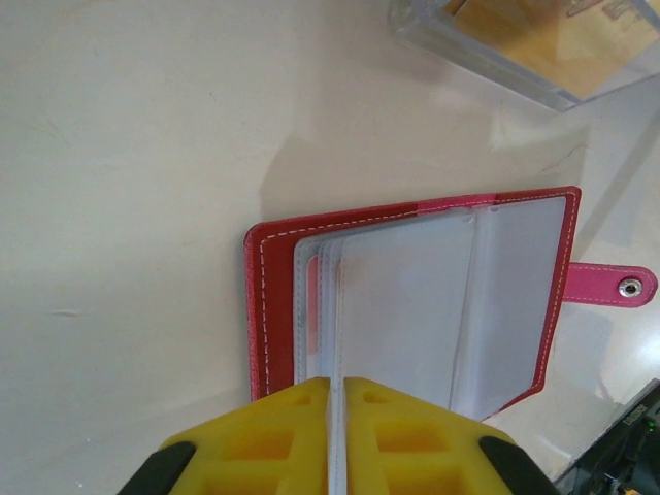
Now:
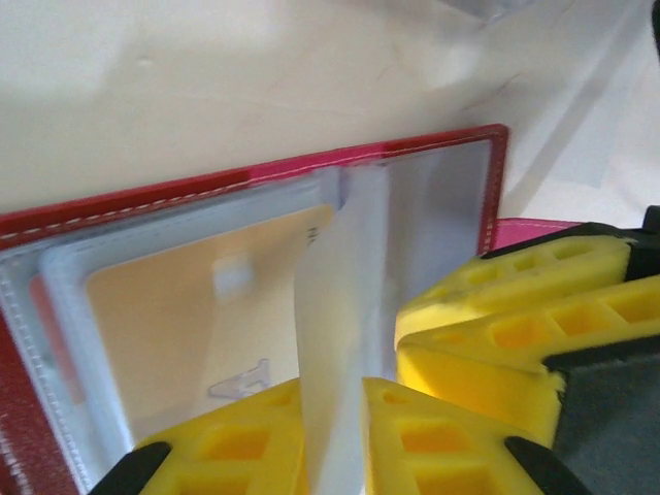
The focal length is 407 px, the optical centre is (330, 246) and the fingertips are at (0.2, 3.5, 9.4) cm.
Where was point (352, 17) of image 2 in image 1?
[479, 108]
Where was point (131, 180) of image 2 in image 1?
[348, 203]
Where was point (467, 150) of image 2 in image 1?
[549, 203]
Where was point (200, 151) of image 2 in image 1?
[392, 190]
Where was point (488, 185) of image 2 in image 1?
[562, 233]
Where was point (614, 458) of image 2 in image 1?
out of view
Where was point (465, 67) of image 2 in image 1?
[544, 141]
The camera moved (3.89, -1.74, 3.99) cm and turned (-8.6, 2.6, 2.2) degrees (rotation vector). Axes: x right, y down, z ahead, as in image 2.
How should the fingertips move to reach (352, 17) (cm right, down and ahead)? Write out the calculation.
Same point in image 1: (479, 108)
Lens distortion: small
With the camera's turn undone = (479, 108) rotated by (8.6, -2.6, -2.2) degrees = (461, 33)
Parallax in x = 461 − 352 = 109 px
Pixels from centre = 461 − 330 = 131 px
Depth = (focal length × move right − pixels from centre × move ahead) ÷ parallax = (407 × 3.89 − 131 × 3.99) ÷ 109 = (1583.23 − 522.69) ÷ 109 = 1060.54 ÷ 109 = 9.7 cm
Right of the camera = (x − centre x) × depth ÷ focal length = (352 − 330) × 9.7 ÷ 407 = 0.5 cm
Down from the camera = (y − centre y) × depth ÷ focal length = (17 − 246) × 9.7 ÷ 407 = -5.5 cm
From the fingertips = (right, down, depth) − fingertips = (0.5, -5.5, 9.7) − (0.2, 3.5, 9.4) = (0.3, -9.0, 0.3) cm
Between the fingers? no
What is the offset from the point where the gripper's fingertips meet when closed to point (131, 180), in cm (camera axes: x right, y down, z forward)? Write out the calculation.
Same point in image 1: (348, 203)
Lens distortion: small
With the camera's turn undone = (348, 203) rotated by (8.6, -2.6, -2.2) degrees = (327, 139)
Parallax in x = 327 − 131 = 196 px
Pixels from centre = 327 − 330 = -3 px
Depth = (focal length × move right − pixels from centre × move ahead) ÷ parallax = (407 × 3.89 − (-3) × 3.99) ÷ 196 = (1583.23 − (-11.97)) ÷ 196 = 1595.2 ÷ 196 = 8.1 cm
Right of the camera = (x − centre x) × depth ÷ focal length = (131 − 330) × 8.1 ÷ 407 = -4.0 cm
Down from the camera = (y − centre y) × depth ÷ focal length = (180 − 246) × 8.1 ÷ 407 = -1.3 cm
From the fingertips = (right, down, depth) − fingertips = (-4.0, -1.3, 8.1) − (0.2, 3.5, 9.4) = (-4.2, -4.8, -1.3) cm
Between the fingers? no
